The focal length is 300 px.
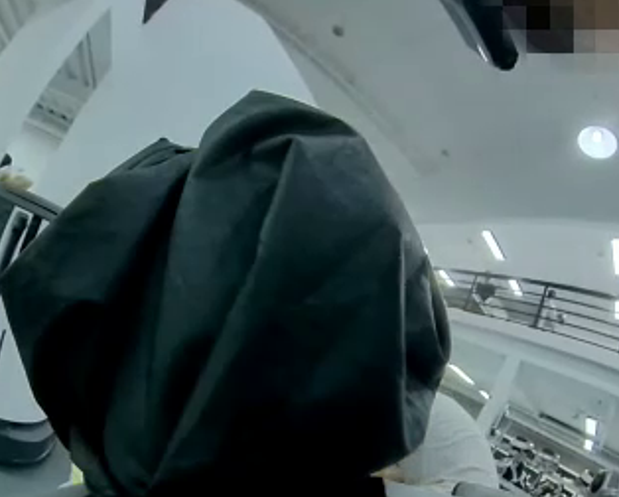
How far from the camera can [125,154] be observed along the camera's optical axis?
207.4cm

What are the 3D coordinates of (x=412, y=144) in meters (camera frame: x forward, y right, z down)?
(6.478, 2.168, -2.184)

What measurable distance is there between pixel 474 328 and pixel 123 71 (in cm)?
583.8

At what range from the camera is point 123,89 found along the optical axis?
2.085 m

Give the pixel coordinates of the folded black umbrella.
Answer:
[231,306]

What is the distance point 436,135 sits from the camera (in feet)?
19.412

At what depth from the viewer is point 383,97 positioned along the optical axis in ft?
19.092

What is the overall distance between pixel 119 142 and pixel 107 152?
0.399ft

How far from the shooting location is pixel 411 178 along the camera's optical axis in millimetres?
7293

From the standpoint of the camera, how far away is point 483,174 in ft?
19.628

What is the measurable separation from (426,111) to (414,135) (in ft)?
2.223

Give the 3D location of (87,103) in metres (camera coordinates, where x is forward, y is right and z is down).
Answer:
(1.936, -1.621, -1.263)

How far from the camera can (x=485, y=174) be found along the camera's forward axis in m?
5.947

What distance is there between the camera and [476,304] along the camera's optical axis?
5.677 metres
